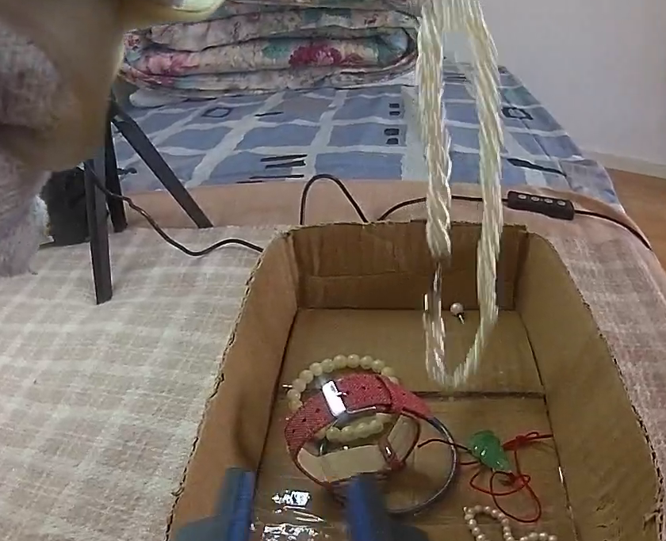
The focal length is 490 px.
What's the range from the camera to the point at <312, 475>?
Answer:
20.1 centimeters
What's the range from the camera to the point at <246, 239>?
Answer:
43.2 centimeters
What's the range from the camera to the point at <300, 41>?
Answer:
101.1 centimeters
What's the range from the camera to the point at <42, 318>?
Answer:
36.1 centimeters
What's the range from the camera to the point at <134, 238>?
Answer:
45.9 centimeters
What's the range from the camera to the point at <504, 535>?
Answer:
17.8 centimeters
